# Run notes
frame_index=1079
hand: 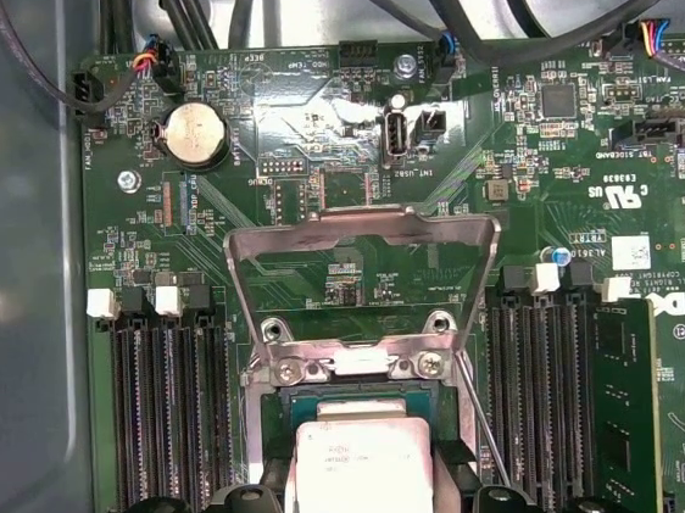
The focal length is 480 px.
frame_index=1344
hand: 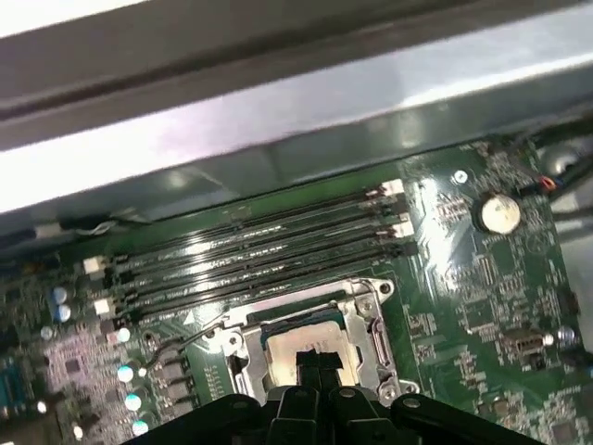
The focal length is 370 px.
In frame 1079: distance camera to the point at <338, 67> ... 6.6 in
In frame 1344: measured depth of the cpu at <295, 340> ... 7.3 in
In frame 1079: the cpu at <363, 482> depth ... 5.9 in
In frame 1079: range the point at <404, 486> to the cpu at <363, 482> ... 0.5 in
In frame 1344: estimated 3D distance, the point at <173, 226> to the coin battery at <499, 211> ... 6.6 in
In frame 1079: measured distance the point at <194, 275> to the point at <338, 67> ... 3.4 in
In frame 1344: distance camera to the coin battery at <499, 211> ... 7.4 in
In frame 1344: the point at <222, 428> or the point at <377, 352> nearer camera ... The point at <222, 428>
